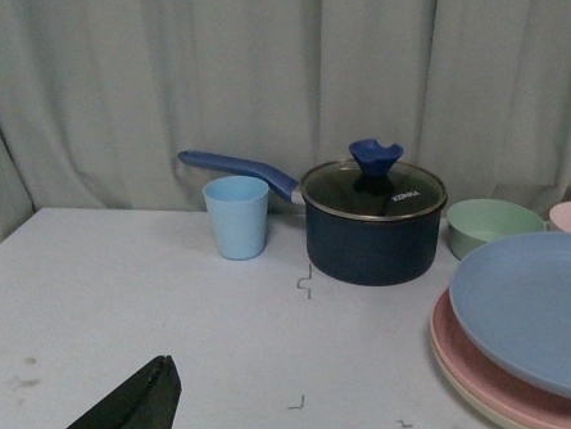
(1) For this photo, is the point at column 60, row 258 or the point at column 416, row 350 closer to the camera?
Solution: The point at column 416, row 350
(2) Estimate depth: the point at column 477, row 262.
Solution: ~47 cm
(3) How far does the camera sit from the point at column 1, row 154?
Solution: ~69 cm
(4) The point at column 434, row 190 is how far from the camera?
Solution: ~57 cm
(5) Find the distance between the point at column 60, row 258 and the point at column 477, row 262.
Solution: ~49 cm
